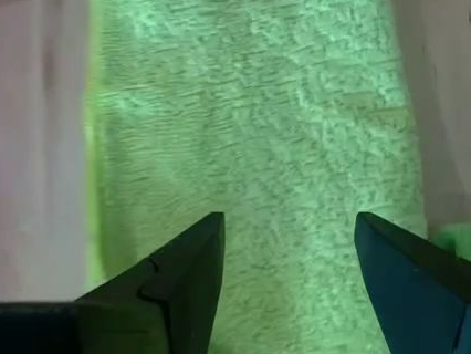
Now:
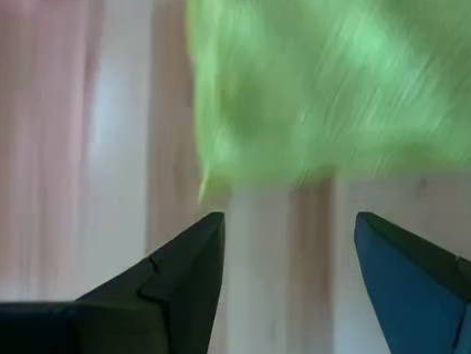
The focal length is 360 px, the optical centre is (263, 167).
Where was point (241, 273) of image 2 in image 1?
[244, 241]
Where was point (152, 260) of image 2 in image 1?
on the gripper
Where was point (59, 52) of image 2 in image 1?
[12, 56]
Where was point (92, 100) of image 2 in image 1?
[58, 100]
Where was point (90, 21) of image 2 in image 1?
[49, 24]
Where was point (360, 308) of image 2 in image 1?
hidden
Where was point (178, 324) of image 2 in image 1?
on the gripper
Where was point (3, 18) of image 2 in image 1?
out of view
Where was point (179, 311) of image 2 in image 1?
on the gripper
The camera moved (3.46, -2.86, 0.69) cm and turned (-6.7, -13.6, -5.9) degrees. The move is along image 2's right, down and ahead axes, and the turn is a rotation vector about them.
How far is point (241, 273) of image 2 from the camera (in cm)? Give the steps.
In image 1: (244, 241)
Lens distortion: small
With the camera's turn undone = (244, 241) rotated by (6.7, 13.6, 5.9) degrees = (324, 201)
Parallax in x = 324 - 241 = 83 px
Pixels from centre = 324 - 263 = 61 px
Depth = (focal length * move right - pixels from centre * move ahead) / parallax = (360 * 3.46 - 61 * 0.69) / 83 = (1245.6 - 42.09) / 83 = 1203.51 / 83 = 14.5 cm
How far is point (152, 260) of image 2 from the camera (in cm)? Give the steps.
In image 1: it moves with the camera, so can't triangulate
Depth by eye ~ 7.2 cm
